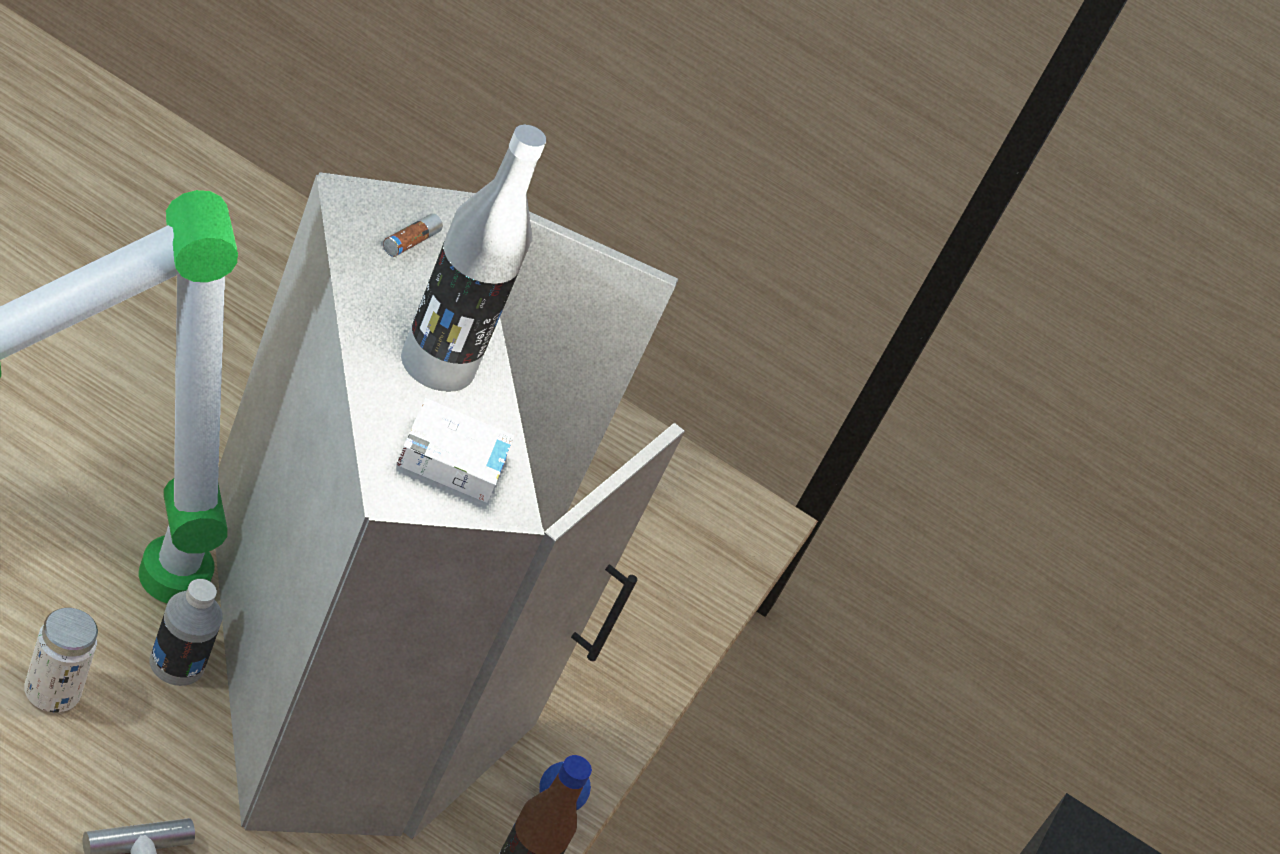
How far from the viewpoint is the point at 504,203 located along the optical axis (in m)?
2.366

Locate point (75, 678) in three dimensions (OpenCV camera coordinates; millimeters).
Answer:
(-587, 261, 2680)

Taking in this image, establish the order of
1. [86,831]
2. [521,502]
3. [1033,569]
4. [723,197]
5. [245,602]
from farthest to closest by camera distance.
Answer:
[723,197]
[1033,569]
[245,602]
[86,831]
[521,502]

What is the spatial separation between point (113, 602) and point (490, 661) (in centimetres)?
52.2

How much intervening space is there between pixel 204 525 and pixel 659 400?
2.045 m

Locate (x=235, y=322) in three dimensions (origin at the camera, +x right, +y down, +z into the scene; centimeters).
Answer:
(-50.3, -13.0, 320.7)

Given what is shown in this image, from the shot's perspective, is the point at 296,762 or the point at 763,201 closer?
the point at 296,762

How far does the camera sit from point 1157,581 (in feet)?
16.026

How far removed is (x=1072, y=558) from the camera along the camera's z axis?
4848 mm

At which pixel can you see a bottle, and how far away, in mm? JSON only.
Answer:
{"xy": [550, 813], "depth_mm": 2632}

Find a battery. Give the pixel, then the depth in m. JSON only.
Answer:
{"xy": [412, 235], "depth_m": 2.620}

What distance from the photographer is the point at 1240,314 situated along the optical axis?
18.296 feet

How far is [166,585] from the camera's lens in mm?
2845

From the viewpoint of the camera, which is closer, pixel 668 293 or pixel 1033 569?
pixel 668 293

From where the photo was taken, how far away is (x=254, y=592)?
2.746 m

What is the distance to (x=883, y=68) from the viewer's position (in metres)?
5.763

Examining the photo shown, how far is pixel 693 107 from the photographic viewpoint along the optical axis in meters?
5.421

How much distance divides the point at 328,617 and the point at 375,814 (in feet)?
1.126

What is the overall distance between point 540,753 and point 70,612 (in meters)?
0.558
